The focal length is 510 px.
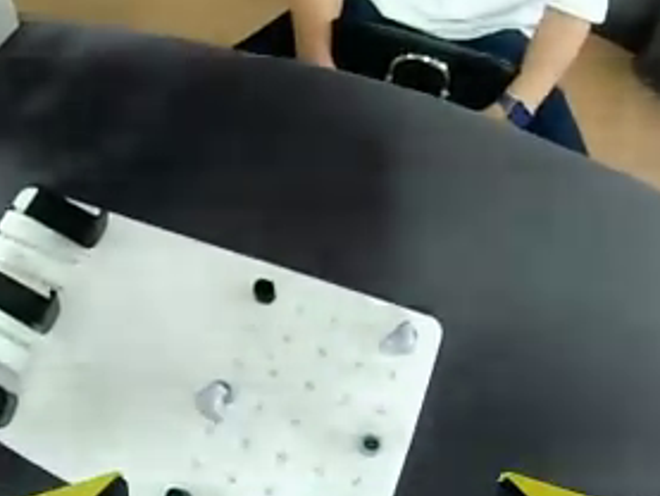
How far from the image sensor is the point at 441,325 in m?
0.284

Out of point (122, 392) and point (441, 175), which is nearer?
point (122, 392)

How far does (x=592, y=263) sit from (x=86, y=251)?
0.330 m

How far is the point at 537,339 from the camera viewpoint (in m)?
0.282

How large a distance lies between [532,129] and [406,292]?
56.8cm

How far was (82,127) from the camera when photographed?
0.352 m

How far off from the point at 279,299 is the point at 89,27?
352 millimetres

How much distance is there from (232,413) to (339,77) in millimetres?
264

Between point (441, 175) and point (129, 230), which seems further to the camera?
point (441, 175)

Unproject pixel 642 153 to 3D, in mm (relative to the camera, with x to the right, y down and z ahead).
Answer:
(1000, -333, 1391)

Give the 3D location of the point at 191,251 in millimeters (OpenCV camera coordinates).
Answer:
(-82, 1, 293)

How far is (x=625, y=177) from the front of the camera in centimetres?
35.2

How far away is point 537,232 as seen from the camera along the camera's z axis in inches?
12.59

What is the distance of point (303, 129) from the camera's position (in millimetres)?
352

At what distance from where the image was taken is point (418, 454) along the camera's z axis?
247 mm

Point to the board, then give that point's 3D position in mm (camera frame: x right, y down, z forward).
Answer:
(146, 423), at (-97, 91, 242)

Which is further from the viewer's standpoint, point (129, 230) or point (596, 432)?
point (129, 230)

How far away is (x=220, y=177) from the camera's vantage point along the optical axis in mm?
329
